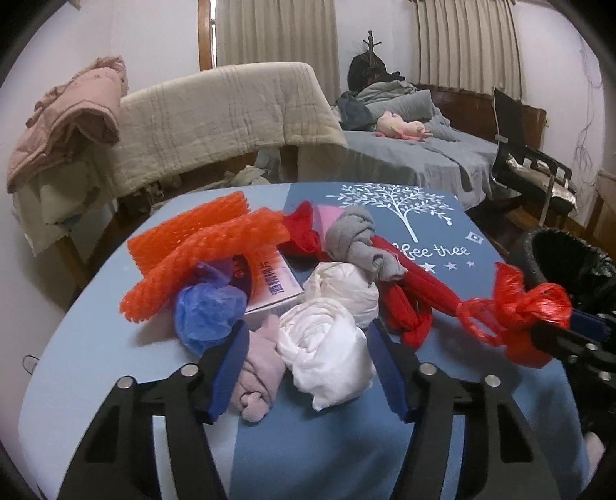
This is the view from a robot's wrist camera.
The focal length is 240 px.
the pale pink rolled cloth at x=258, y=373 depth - 115 millimeters
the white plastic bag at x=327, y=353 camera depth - 121 millimeters
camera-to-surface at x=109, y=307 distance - 198 millimeters
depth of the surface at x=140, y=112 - 393 millimeters
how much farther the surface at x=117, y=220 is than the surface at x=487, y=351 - 1283 millimeters
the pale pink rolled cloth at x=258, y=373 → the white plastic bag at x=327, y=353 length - 39 millimeters
